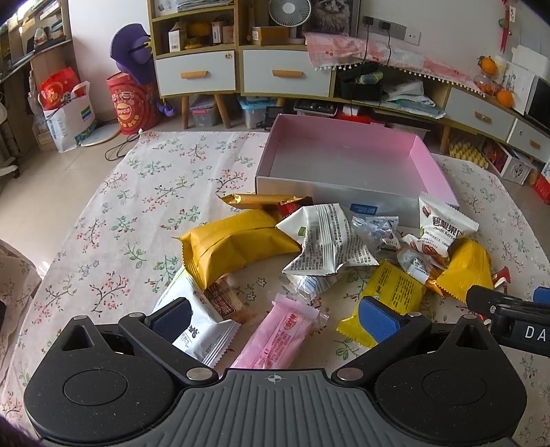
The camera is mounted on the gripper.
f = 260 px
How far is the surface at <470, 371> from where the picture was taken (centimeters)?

Approx. 4.9 centimeters

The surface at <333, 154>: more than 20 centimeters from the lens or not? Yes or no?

Yes

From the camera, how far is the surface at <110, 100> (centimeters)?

Approx. 113.4 centimeters

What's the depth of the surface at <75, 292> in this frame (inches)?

Approx. 8.5 inches

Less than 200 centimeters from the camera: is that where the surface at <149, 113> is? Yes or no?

Yes

